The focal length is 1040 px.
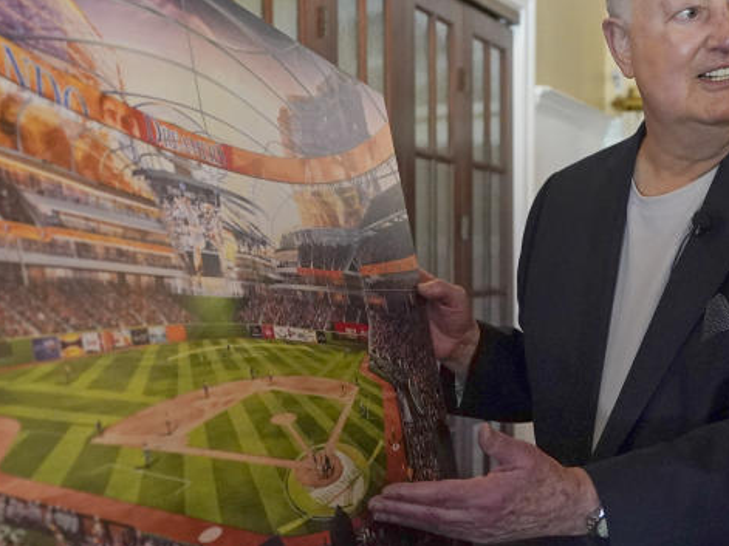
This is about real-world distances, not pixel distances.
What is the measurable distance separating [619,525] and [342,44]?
6.59ft

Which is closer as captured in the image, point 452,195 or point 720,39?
point 720,39

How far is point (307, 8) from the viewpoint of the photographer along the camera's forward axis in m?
2.62

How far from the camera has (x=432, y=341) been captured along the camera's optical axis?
153 centimetres

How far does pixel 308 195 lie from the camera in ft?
4.05

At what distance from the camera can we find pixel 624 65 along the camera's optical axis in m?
1.40

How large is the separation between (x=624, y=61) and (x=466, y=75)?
2315 millimetres

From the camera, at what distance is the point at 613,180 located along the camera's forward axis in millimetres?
1416

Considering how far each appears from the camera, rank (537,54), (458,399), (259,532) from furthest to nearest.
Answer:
(537,54), (458,399), (259,532)

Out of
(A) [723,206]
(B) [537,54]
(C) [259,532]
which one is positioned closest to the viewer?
(C) [259,532]

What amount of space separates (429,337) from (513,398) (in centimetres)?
17

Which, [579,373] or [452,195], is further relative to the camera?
[452,195]

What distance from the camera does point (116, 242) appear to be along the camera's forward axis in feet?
2.87

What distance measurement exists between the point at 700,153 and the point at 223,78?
61cm

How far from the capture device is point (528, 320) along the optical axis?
56.3 inches

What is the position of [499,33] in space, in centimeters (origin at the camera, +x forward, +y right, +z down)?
(398, 51, -91)

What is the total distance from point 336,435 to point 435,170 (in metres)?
2.38

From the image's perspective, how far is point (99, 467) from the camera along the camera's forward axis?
2.66 ft

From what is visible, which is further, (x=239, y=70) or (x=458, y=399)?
(x=458, y=399)

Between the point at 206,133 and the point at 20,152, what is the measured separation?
29 centimetres

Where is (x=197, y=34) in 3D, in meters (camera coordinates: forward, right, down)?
(1.07, -0.17, -0.25)

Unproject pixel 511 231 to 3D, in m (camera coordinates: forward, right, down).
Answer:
(4.20, 0.59, -0.17)

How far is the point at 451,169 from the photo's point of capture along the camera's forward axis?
362 cm
